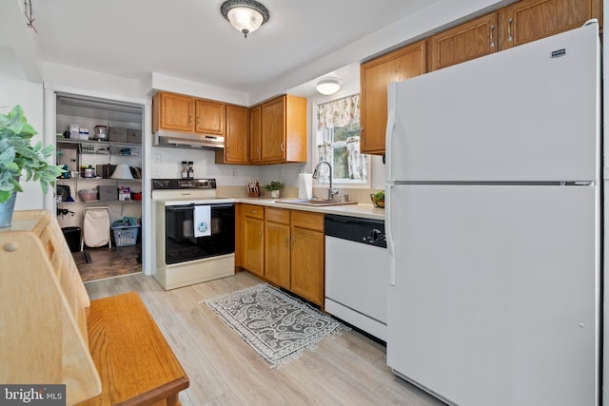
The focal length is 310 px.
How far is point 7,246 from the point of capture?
0.57 m

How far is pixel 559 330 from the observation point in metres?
1.15

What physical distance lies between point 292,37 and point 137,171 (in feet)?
13.7

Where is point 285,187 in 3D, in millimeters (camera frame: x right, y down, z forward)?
(-245, -201, 4051)

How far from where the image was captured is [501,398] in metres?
1.29

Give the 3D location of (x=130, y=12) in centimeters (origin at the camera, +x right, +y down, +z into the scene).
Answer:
(-124, -136, 220)

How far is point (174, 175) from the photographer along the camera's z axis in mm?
3867

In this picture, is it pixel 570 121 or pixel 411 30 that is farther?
pixel 411 30

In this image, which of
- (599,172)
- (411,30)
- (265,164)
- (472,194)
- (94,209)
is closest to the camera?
(599,172)

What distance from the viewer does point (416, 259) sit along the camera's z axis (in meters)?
1.56

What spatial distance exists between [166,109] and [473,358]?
3.57 m

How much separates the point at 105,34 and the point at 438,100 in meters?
2.66

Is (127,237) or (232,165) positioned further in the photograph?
(127,237)

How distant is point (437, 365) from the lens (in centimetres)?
150

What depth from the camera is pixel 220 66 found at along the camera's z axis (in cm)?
319

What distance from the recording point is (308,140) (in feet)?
12.2

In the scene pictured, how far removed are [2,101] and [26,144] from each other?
317 cm

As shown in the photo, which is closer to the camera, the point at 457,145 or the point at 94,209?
the point at 457,145

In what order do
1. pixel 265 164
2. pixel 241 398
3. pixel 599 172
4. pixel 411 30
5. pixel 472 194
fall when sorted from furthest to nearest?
pixel 265 164 > pixel 411 30 > pixel 241 398 > pixel 472 194 > pixel 599 172

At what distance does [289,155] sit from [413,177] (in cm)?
221

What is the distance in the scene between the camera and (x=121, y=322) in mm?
1021

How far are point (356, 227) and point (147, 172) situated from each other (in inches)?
106

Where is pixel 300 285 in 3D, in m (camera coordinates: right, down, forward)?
(-0.04, 0.75, 2.78)
